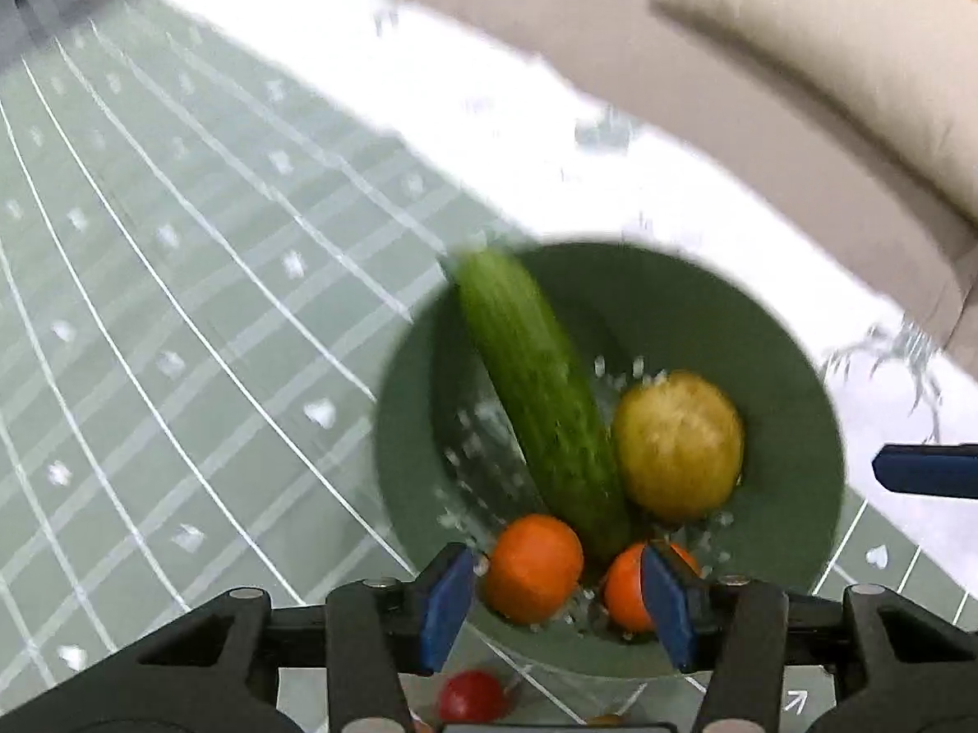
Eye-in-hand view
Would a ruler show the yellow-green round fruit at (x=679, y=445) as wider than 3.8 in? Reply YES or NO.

NO

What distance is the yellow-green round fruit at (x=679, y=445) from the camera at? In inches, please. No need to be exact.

10 in

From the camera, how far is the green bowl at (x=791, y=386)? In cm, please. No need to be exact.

27 cm

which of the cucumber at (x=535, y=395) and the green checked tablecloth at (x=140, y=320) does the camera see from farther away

the green checked tablecloth

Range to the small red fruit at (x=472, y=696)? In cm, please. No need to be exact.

24 cm

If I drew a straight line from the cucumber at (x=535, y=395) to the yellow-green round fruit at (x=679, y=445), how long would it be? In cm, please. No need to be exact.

7 cm

